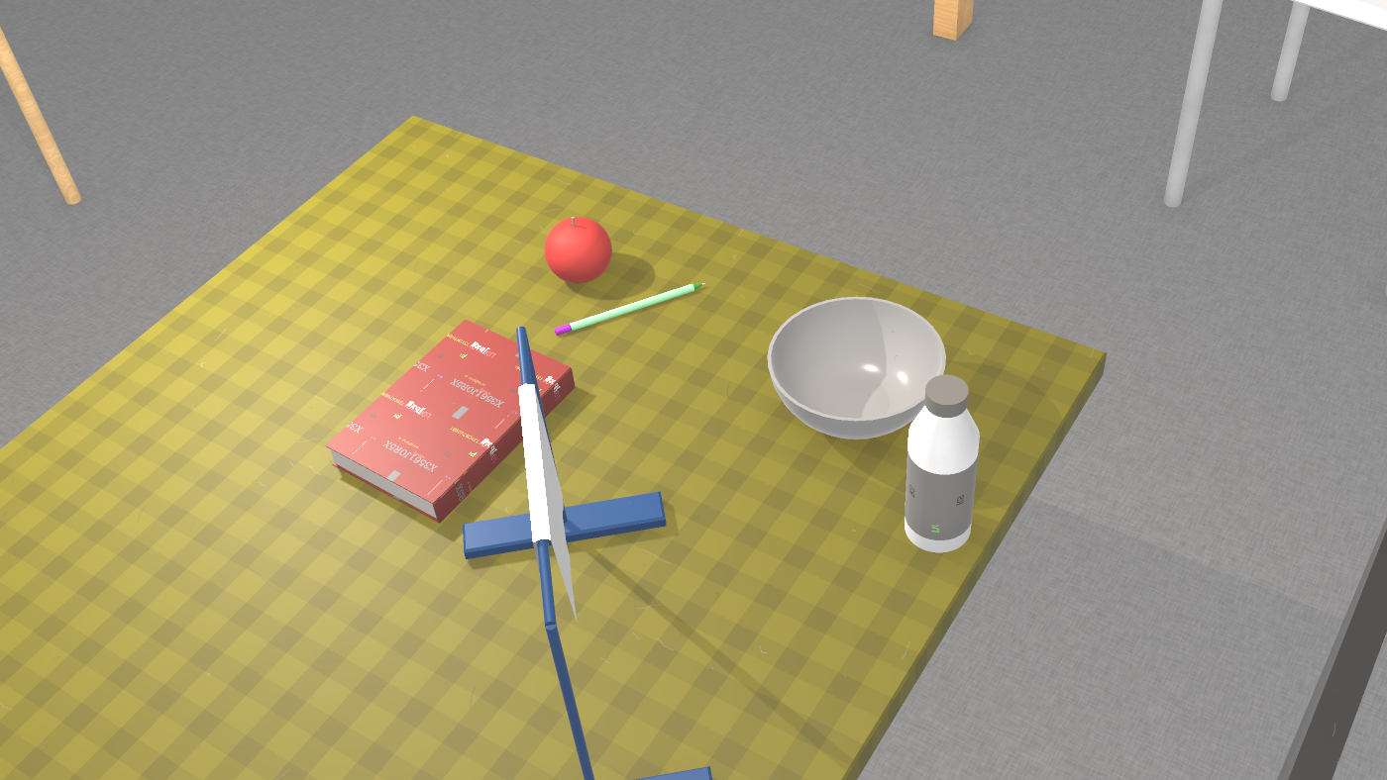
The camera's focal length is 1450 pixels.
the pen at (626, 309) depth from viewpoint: 132 centimeters
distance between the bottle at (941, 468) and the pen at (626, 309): 39 centimeters
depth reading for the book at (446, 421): 122 centimeters
